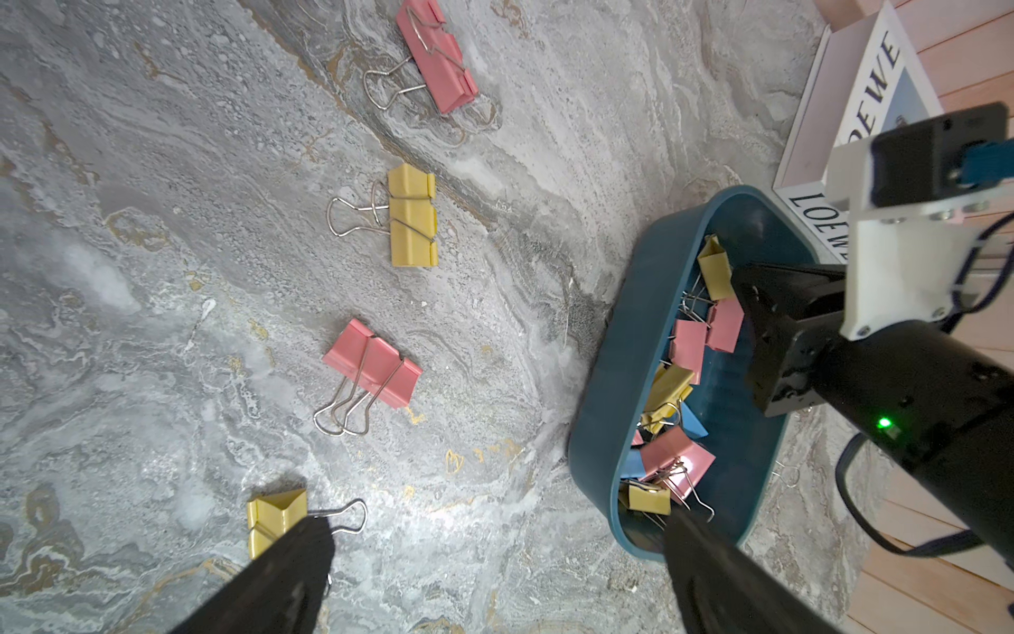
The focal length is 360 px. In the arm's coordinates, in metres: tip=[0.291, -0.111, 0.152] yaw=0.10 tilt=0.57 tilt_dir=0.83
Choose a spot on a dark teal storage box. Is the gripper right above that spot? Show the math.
Dark teal storage box: pixel (758, 236)
Where the gripper would land: (408, 400)
Gap right in the picture ≈ 0.267 m
Gap up in the picture ≈ 0.094 m
Picture right, in the arm's axes = (cos(yaw), sin(yaw)) = (cos(0.10), sin(0.10)) = (0.995, 0.100)
Picture up, in the arm's axes = (-sin(yaw), cos(yaw)) = (-0.100, 0.995)
Move = gap right * picture right + gap up * picture up = 0.267 * (0.995, 0.100) + 0.094 * (-0.100, 0.995) = (0.256, 0.120) m
Goal = tip + move = (0.291, -0.111) + (0.256, 0.120) = (0.547, 0.009) m
Distance to move = sqrt(0.256^2 + 0.120^2) = 0.283 m
Lined up (within 0.02 m)? 0.283 >= 0.02, so no
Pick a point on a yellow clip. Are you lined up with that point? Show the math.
Yellow clip: pixel (410, 183)
Where the gripper would land: (408, 400)
Gap right in the picture ≈ 0.004 m
Gap up in the picture ≈ 0.111 m
Picture right, in the arm's axes = (cos(yaw), sin(yaw)) = (cos(0.10), sin(0.10)) = (0.995, 0.100)
Picture up, in the arm's axes = (-sin(yaw), cos(yaw)) = (-0.100, 0.995)
Move = gap right * picture right + gap up * picture up = 0.004 * (0.995, 0.100) + 0.111 * (-0.100, 0.995) = (-0.007, 0.111) m
Goal = tip + move = (0.291, -0.111) + (-0.007, 0.111) = (0.284, 0.000) m
Distance to move = sqrt((-0.007)^2 + 0.111^2) = 0.111 m
Lined up (within 0.02 m)? 0.111 >= 0.02, so no
